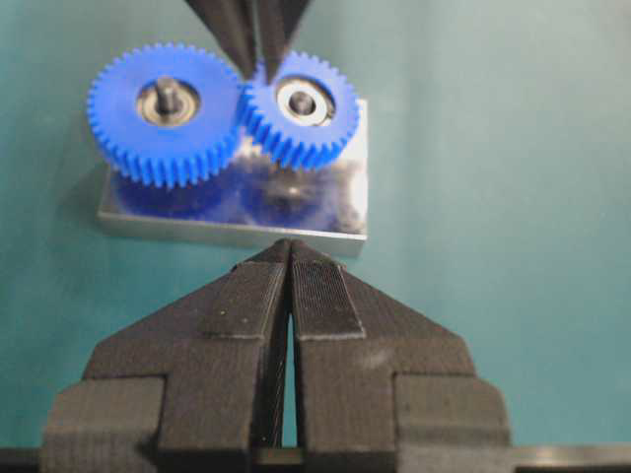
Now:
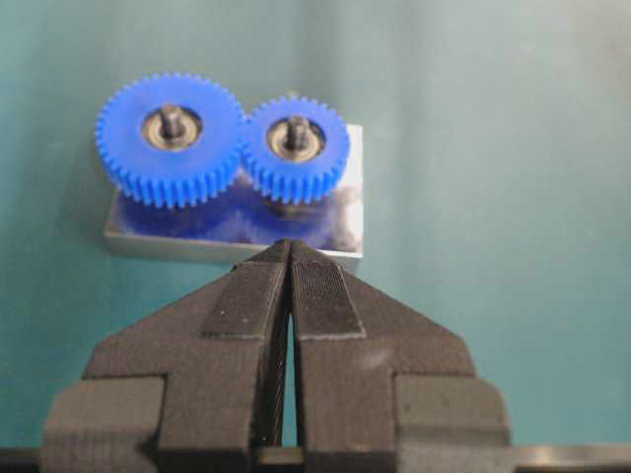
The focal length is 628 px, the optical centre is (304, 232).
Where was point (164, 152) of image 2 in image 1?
[160, 128]
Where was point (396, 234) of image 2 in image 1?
[403, 213]
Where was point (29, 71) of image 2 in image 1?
[17, 42]
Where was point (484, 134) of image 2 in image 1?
[493, 108]
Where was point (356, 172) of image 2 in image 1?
[362, 148]
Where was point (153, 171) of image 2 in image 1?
[149, 149]
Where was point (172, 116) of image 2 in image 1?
[167, 91]
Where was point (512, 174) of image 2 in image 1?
[522, 150]
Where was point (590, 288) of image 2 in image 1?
[602, 268]
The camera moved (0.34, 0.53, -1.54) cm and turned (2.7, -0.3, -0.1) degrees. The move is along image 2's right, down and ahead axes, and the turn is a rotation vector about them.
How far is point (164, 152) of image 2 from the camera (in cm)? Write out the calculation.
Match in image 1: (160, 128)
Lens distortion: small
Without the rotation = (160, 128) rotated by (-2.7, 0.3, 0.1) degrees = (165, 158)
Shift in y = 158 - 152 = 6 px, too small to triangulate
Depth ~ 35.5 cm
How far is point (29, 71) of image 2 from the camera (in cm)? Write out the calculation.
Match in image 1: (17, 42)
Lens distortion: small
Without the rotation = (17, 42) rotated by (-2.7, 0.3, 0.1) degrees = (25, 74)
Shift in x = 25 - 29 = -4 px, too small to triangulate
Depth ~ 46.1 cm
